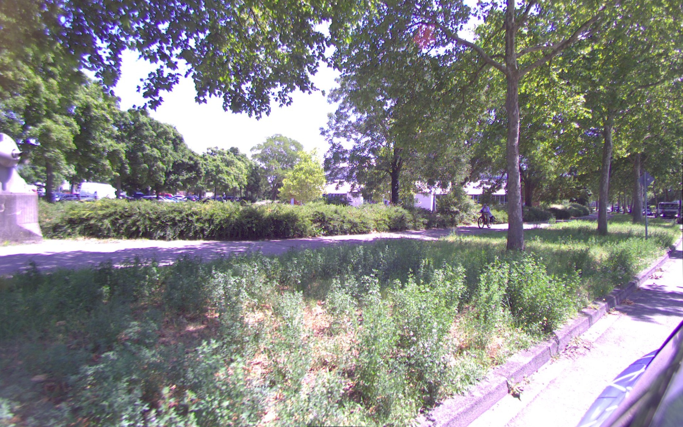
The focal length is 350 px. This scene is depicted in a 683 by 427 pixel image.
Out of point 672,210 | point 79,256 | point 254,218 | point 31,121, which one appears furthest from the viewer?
point 672,210

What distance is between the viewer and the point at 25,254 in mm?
8876

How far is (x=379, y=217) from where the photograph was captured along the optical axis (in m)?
17.4

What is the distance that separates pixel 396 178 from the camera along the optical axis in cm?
2460

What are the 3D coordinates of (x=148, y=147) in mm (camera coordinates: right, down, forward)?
(-16422, -5173, 30730)

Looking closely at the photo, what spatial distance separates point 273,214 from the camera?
43.7 feet

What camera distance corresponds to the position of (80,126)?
23.6 m

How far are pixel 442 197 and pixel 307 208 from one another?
43.6 ft

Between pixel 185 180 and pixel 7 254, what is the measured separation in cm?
3368

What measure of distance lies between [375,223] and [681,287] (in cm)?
1093

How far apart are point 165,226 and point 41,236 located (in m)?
3.85

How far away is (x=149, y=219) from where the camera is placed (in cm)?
1231

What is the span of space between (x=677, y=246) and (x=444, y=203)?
13088 millimetres

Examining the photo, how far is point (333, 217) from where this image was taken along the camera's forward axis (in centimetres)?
1507

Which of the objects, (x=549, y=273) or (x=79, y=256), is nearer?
(x=549, y=273)

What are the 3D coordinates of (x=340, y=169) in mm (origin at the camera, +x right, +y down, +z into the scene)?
(248, -2916, 26622)

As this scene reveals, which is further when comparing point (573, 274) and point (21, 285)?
point (573, 274)

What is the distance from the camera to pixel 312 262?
6.39 metres

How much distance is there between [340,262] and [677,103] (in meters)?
22.1

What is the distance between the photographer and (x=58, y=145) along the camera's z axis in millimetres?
17575

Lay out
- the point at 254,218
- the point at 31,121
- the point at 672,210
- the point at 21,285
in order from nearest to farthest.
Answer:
1. the point at 21,285
2. the point at 254,218
3. the point at 31,121
4. the point at 672,210

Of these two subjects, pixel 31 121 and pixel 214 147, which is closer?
pixel 31 121

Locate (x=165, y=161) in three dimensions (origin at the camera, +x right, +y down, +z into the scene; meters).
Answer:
(-16.33, -4.39, 33.75)
